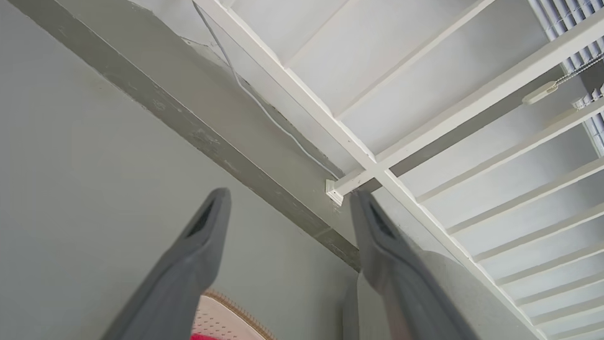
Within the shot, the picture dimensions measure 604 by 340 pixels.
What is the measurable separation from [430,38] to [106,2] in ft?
2.414

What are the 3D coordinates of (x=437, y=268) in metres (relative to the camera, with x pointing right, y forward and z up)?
(0.277, 0.636, -0.204)

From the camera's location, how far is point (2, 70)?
477mm

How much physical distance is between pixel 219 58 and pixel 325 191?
51.3 cm

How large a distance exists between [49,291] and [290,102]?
0.810m

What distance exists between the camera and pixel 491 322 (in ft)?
1.941

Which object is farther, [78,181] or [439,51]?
[439,51]

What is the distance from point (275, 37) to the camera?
92.7cm

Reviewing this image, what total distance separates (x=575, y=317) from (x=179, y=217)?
5.030ft

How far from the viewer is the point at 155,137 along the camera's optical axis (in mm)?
653

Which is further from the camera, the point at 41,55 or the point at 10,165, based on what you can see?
the point at 41,55

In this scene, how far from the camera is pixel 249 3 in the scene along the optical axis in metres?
0.871

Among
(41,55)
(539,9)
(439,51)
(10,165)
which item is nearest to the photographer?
(10,165)

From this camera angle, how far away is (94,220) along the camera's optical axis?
0.467 meters

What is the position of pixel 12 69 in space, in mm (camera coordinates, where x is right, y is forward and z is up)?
(-511, 489, 179)

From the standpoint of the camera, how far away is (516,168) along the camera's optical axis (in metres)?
1.012

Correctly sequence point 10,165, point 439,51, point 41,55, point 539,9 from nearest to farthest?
1. point 10,165
2. point 41,55
3. point 539,9
4. point 439,51

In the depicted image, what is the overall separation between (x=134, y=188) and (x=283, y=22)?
63.6 centimetres

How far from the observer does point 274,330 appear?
61.0cm

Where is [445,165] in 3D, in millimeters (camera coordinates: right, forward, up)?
(494, 1091, 14)

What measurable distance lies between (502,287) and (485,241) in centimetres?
20.7

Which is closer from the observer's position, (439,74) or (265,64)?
(265,64)

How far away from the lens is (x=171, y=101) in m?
0.663
